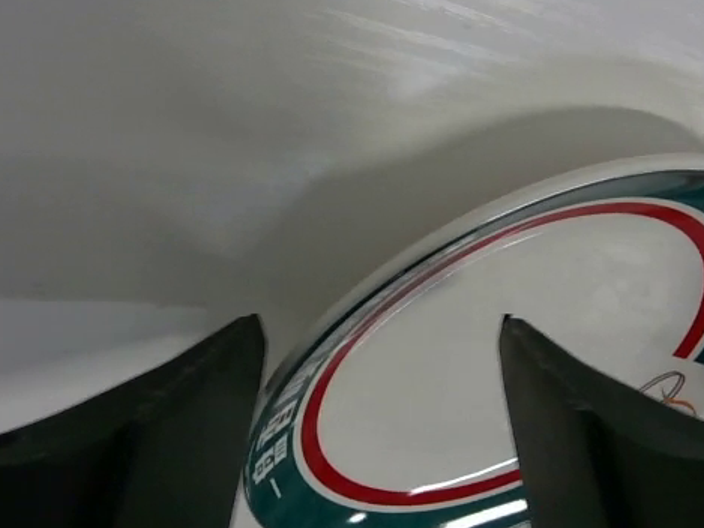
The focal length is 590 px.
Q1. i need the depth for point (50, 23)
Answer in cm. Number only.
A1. 9.9

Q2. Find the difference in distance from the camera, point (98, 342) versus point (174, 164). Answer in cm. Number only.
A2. 2.7

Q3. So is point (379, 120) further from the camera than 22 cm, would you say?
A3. Nope.

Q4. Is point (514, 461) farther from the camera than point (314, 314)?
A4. Yep.

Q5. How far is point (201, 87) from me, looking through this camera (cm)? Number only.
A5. 11.3

